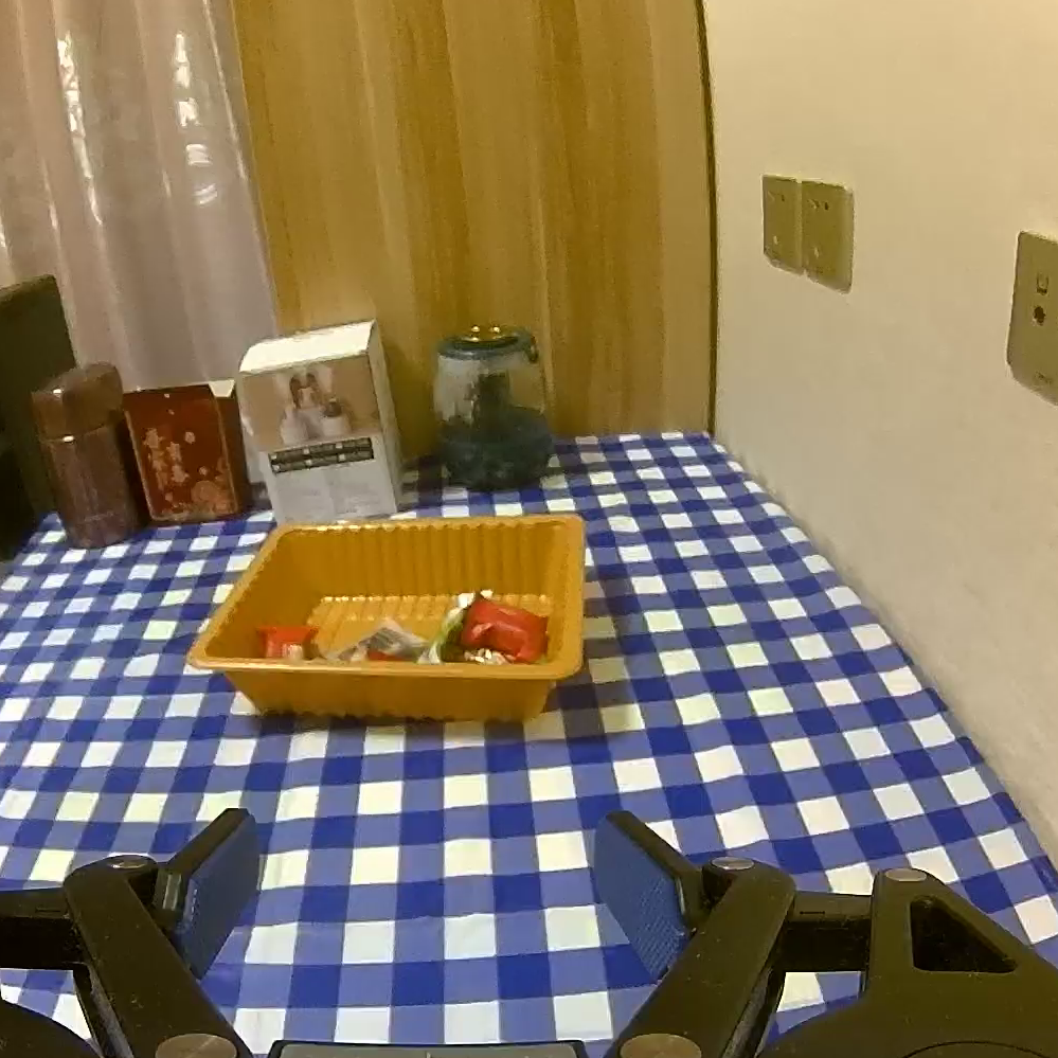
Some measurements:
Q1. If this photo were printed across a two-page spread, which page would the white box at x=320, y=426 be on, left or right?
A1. Left.

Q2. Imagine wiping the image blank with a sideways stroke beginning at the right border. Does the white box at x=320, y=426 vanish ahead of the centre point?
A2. No.

